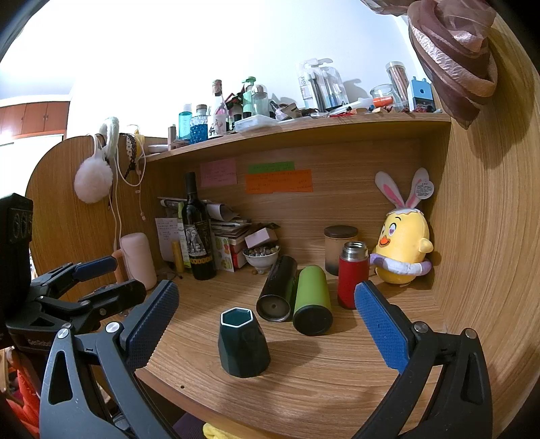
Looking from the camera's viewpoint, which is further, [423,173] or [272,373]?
[423,173]

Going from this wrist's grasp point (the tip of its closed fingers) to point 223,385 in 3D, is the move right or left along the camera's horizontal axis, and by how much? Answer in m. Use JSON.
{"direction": "left", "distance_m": 0.061}

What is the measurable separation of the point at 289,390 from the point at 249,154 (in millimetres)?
612

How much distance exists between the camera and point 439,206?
0.340m

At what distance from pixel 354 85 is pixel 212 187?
1.891 ft

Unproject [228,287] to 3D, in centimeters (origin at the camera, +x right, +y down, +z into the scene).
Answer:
(-10.0, 15.9, 51.7)

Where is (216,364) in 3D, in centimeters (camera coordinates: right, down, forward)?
(-7.8, 21.5, 26.4)

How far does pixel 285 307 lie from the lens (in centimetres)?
36.5

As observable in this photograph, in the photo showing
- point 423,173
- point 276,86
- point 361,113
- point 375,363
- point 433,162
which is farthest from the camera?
point 276,86

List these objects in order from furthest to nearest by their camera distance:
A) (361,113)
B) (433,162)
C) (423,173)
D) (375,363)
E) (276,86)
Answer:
1. (276,86)
2. (423,173)
3. (433,162)
4. (361,113)
5. (375,363)

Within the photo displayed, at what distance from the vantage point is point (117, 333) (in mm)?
60

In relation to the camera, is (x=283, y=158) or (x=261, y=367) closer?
(x=261, y=367)

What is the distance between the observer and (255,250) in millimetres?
593

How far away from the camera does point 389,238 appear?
0.412 m

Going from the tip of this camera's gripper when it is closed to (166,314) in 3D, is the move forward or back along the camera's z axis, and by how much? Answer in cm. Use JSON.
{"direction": "back", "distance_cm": 4.0}

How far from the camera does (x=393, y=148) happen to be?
1.505 ft

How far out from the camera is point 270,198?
637 mm

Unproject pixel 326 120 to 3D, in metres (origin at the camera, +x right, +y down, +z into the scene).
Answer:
(0.103, -0.182, 0.319)

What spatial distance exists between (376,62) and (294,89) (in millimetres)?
282

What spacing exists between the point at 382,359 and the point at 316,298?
0.507 feet

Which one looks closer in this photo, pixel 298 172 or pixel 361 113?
pixel 361 113

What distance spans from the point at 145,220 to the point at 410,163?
2.607 ft

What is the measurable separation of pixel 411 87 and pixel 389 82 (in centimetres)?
19.7

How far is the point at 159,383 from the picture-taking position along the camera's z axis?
0.694 ft

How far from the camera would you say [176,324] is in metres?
0.360

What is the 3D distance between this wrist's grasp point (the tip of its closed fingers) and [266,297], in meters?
0.251

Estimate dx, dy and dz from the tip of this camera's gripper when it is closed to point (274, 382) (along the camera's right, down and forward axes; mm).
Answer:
(9, 179, 97)
